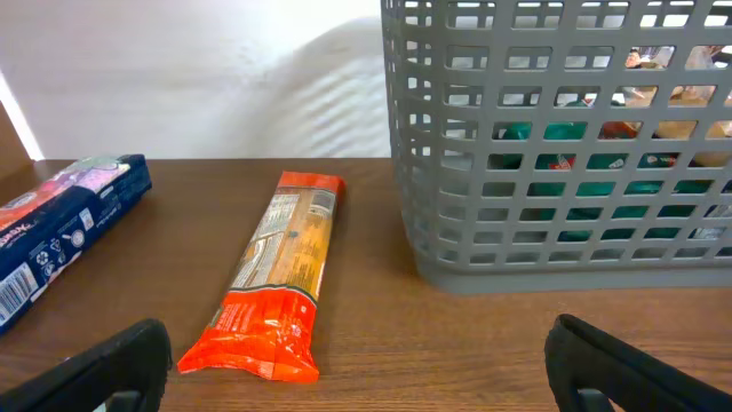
> In image terms, is the orange packet left of the end effector?
[A] Yes [B] No
A
> Estimate how much forward motion is left before the fingertips draw level with the orange packet.
[A] 23 cm [B] 12 cm
B
